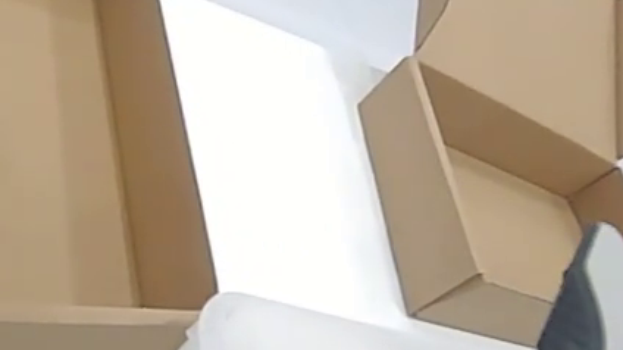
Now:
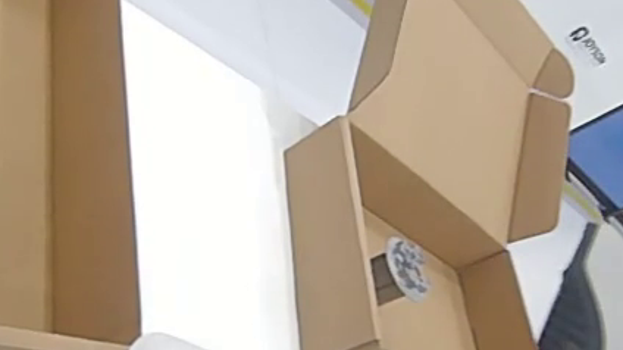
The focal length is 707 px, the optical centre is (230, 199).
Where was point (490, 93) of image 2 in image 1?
[573, 4]
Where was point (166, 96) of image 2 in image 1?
[225, 70]
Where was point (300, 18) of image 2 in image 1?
out of view
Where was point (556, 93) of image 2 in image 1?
out of view
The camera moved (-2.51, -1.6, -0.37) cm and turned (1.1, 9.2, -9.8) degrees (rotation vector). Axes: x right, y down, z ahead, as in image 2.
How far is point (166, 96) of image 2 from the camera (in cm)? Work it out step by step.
Match in image 1: (225, 70)
Lens distortion: small
Corrected for the turn = (225, 70) rotated by (-1.1, -9.2, 9.8) degrees = (132, 74)
Parallax in x = 132 − 166 = -34 px
Pixels from centre = 132 − 230 = -98 px
Depth = (focal length × move right − pixels from centre × move ahead) / parallax = (707 × (-2.51) − (-98) × (-0.37)) / (-34) = (-1774.57 − 36.26) / (-34) = -1810.83 / (-34) = 53.3 cm
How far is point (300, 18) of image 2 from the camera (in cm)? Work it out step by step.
Match in image 1: out of view, so can't triangulate
Estimated depth ≈ 241.8 cm
